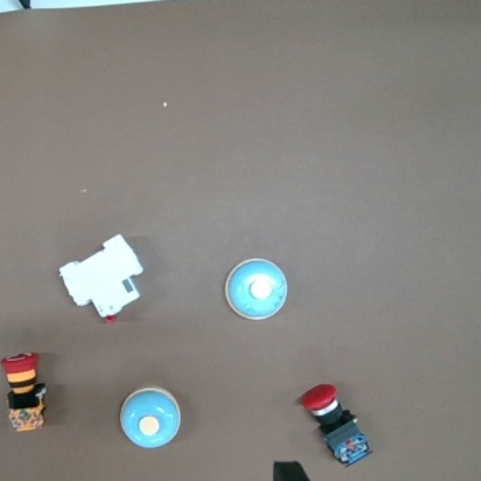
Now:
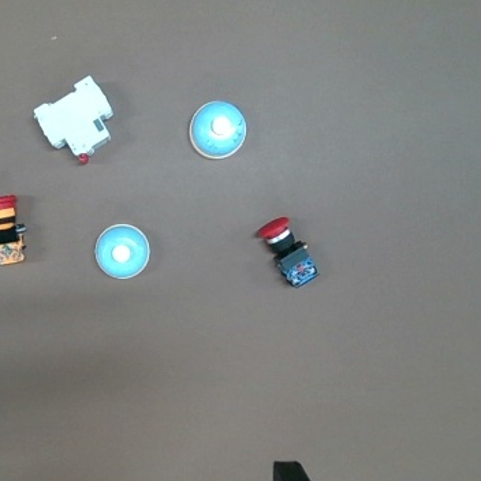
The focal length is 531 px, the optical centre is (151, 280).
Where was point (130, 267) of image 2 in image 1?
[159, 438]
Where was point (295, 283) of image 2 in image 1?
[344, 461]
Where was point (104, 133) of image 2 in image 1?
[133, 294]
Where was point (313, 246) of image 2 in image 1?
[363, 418]
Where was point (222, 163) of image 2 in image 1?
[261, 324]
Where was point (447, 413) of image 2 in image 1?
out of view
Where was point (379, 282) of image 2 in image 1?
[440, 457]
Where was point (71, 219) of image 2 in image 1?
[96, 380]
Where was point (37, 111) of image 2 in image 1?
[63, 270]
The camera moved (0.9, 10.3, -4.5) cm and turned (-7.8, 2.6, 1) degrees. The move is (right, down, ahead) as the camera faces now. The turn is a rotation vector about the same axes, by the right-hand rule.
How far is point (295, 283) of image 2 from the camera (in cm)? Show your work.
Match in image 1: (344, 461)
Lens distortion: small
With the camera's turn undone = (344, 461) rotated by (7.8, -2.6, -1) degrees = (313, 378)
Shift in y = 378 − 283 = 95 px
Pixels from centre = 378 − 280 = 98 px
Depth = (focal length × move down − pixels from centre × move ahead) / shift = (531 × 10.3 − 98 × (-4.5)) / 95 = (5469.3 − (-441)) / 95 = 5910.3 / 95 = 62.2 cm
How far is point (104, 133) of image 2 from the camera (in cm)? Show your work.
Match in image 1: (133, 294)
Lens distortion: small
With the camera's turn undone = (133, 294) rotated by (7.8, -2.6, -1) degrees = (108, 222)
Shift in y = 222 − 133 = 89 px
Pixels from centre = 222 − 280 = -58 px
Depth = (focal length × move down − pixels from centre × move ahead) / shift = (531 × 10.3 − (-58) × (-4.5)) / 89 = (5469.3 − 261) / 89 = 5208.3 / 89 = 58.5 cm
